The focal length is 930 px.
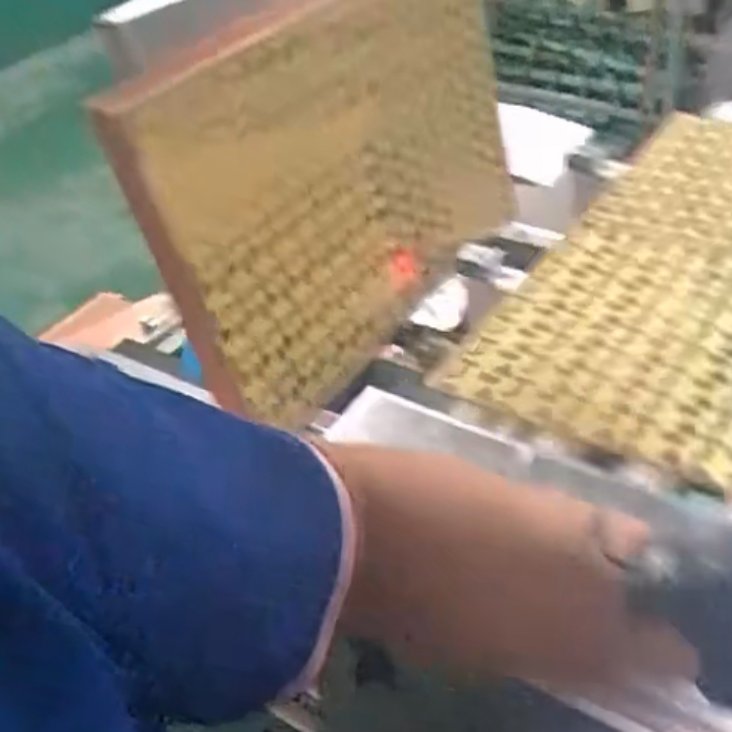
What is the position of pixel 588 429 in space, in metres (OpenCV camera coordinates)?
(0.184, 0.052, 0.753)

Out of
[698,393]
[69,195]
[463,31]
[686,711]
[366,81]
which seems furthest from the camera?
[463,31]

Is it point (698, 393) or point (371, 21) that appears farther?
point (371, 21)

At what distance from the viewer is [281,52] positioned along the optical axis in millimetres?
1002

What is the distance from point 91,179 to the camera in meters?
0.884

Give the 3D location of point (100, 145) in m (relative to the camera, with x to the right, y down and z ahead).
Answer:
(-0.239, -0.199, 0.870)

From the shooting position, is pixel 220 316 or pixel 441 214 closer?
pixel 220 316

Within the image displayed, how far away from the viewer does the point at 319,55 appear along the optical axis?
3.405 feet

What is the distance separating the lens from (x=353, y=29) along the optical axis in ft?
3.475

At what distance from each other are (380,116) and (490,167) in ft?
0.858

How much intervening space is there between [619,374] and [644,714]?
34.6 cm

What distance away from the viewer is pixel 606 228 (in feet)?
3.210

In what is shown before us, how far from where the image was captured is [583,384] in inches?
31.15

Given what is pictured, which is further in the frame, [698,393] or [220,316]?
[220,316]

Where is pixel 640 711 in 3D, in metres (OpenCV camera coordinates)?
(0.159, 0.201, 0.519)

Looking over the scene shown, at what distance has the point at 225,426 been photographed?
0.366 m

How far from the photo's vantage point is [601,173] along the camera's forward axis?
1.096 meters

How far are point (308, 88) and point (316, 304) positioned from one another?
0.235 m

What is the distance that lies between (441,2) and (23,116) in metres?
0.533

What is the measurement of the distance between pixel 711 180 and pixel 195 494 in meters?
0.834

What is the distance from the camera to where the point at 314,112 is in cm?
104.5

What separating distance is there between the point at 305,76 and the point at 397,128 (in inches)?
6.29

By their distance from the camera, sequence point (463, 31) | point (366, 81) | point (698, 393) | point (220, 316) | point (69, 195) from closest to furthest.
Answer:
1. point (698, 393)
2. point (69, 195)
3. point (220, 316)
4. point (366, 81)
5. point (463, 31)
